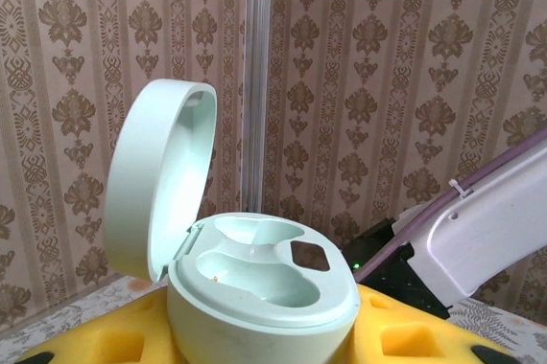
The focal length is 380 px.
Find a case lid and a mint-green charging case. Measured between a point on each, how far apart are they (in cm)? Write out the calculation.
Case lid: at (149, 175), depth ~ 7.5 cm
Mint-green charging case: at (260, 308), depth ~ 6.5 cm
Difference across the image ~ 3.2 cm
Depth difference = 7.5 - 6.5 = 1.0 cm
Distance = sqrt(difference across the image**2 + depth difference**2) = sqrt(3.2**2 + 1.0**2) = 3.4 cm
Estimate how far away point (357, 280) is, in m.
0.26
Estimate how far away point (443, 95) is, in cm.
65.3
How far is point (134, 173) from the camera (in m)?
0.07
